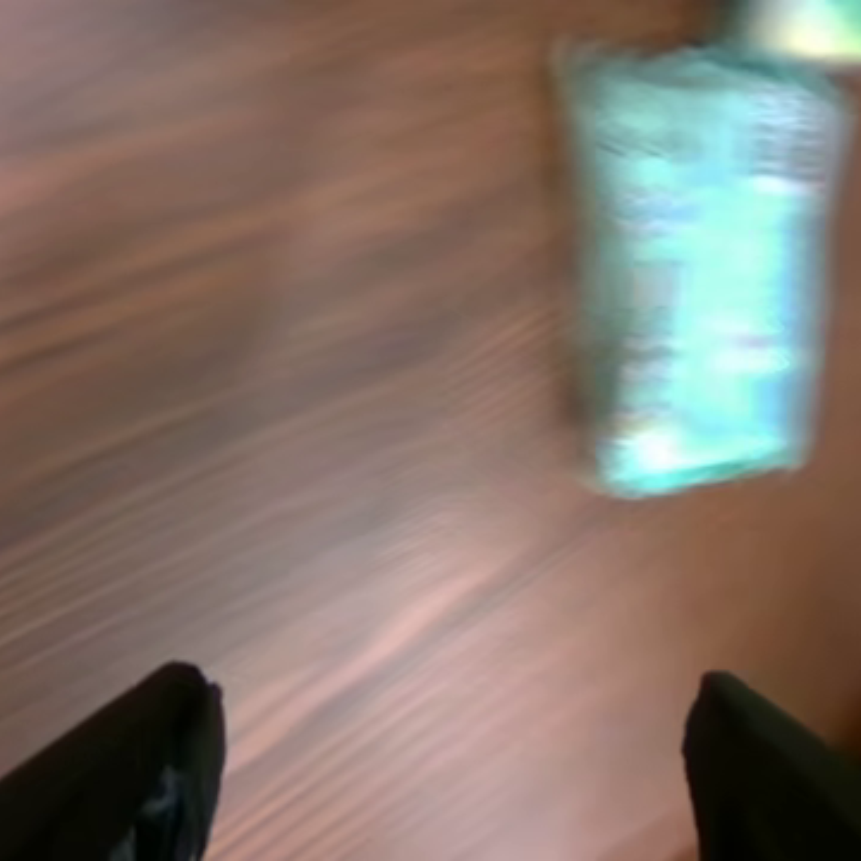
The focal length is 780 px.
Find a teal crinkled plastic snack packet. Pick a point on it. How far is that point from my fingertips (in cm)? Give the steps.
Where the fingertips would meet: at (437, 707), depth ≈ 9.5 cm
Teal crinkled plastic snack packet: at (711, 127), depth ≈ 20.0 cm
Ahead = object depth − fingertip depth = 20.0 − 9.5 = 10.5 cm
Right of the fingertips ≈ 7.0 cm
Down from the fingertips ≈ -11.2 cm
Straight-line distance = √(ahead² + right² + down²) = √(10.5² + 7.0² + (-11.2)²) = 16.9 cm
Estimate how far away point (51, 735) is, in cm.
21.4
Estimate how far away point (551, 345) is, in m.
0.232
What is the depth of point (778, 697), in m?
0.325
